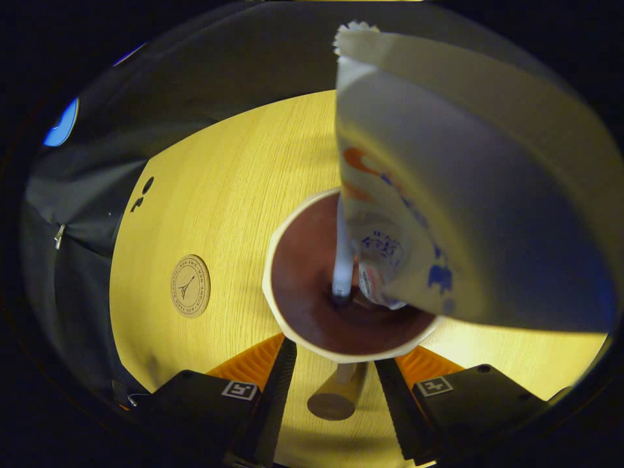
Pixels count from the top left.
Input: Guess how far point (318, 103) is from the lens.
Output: 26.9 cm
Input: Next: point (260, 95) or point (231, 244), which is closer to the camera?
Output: point (231, 244)
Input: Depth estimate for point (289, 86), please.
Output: 25.4 cm
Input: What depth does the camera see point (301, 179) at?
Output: 22.9 cm
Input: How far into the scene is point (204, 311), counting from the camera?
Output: 22.4 cm
